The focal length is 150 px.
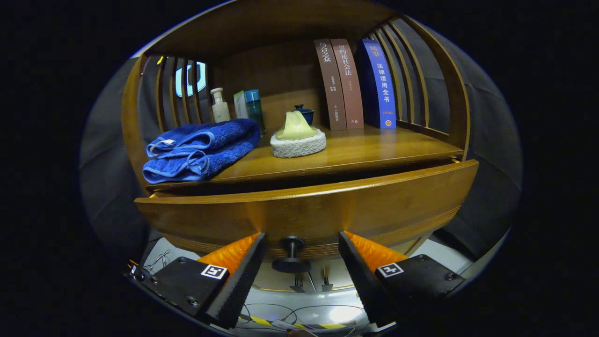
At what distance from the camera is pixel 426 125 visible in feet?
0.670

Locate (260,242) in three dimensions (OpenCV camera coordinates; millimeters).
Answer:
(-36, 66, 116)

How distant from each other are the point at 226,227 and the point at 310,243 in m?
0.082

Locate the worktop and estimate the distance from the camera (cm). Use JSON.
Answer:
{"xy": [374, 152], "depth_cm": 15.9}

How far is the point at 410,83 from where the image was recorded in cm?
19.7

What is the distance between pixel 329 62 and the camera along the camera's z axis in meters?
0.230

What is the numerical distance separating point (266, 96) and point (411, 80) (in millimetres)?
408

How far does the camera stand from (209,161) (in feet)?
0.489

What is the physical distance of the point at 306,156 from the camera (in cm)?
17.7

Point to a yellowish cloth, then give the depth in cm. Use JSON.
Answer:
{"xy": [296, 128], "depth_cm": 17.8}

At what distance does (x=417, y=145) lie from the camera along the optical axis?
0.166 metres

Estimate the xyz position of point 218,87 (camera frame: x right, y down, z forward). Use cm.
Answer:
(-28.9, -34.6, 38.5)

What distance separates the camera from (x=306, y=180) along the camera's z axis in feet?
0.477

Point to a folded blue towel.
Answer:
(201,150)

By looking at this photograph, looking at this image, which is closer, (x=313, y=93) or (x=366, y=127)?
(x=366, y=127)

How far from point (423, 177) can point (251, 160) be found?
0.639 ft

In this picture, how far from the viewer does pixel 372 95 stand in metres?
0.268

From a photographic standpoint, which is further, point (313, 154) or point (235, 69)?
point (235, 69)

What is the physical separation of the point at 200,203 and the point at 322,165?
0.123 metres

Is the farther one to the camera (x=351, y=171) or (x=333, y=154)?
(x=333, y=154)

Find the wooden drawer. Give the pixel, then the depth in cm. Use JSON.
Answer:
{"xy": [309, 210], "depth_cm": 11.4}
